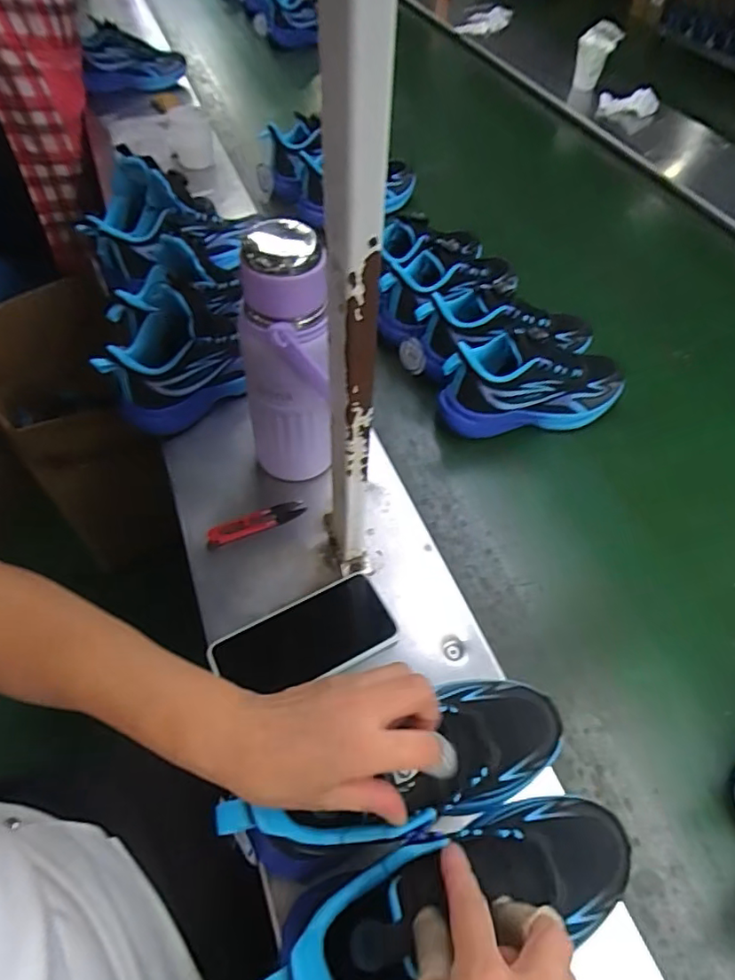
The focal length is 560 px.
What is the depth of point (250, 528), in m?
0.57
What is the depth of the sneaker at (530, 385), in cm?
67.5
